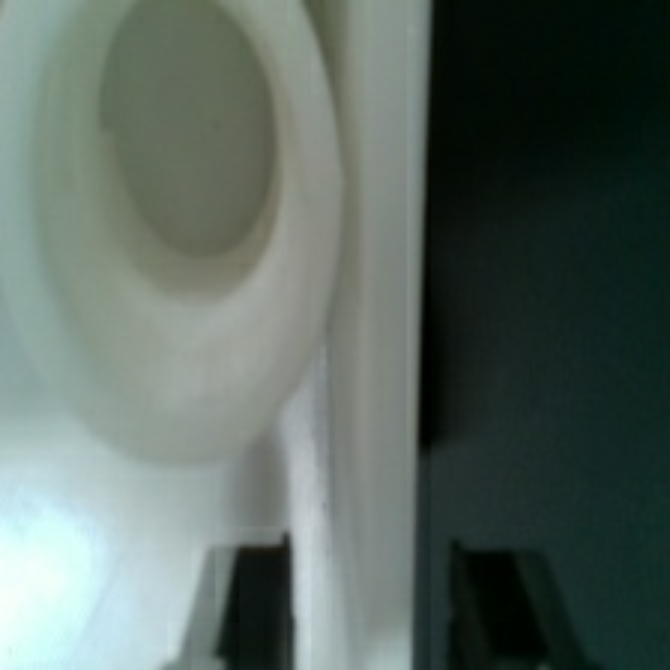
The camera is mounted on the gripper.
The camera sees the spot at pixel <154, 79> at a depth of 7.3cm.
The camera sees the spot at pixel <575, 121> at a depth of 8.7cm.
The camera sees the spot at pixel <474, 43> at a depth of 8.0cm.
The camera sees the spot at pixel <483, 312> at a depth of 9.2cm.
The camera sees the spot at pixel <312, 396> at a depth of 8.1cm.
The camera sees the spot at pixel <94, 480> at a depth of 8.5cm.
